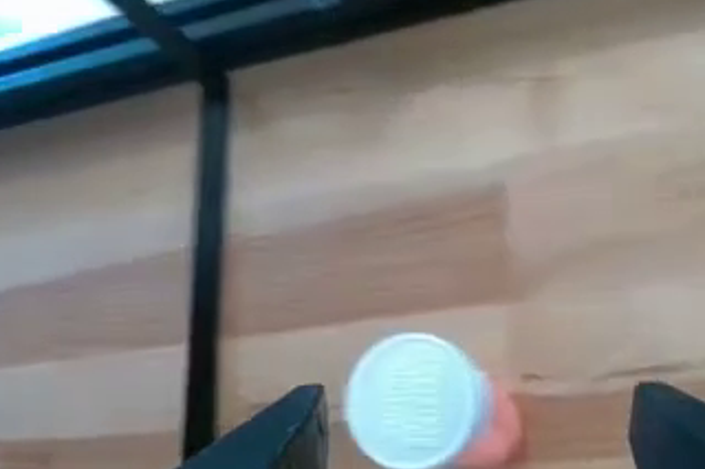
width (the white cap seen at (417, 390)) - 3 cm
the white cap seen at (417, 390) camera depth - 14 cm
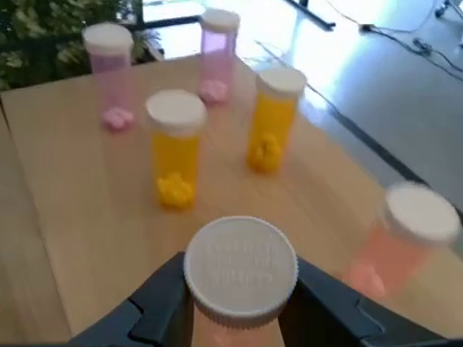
the white cap seen at (239, 266) camera depth - 8 cm
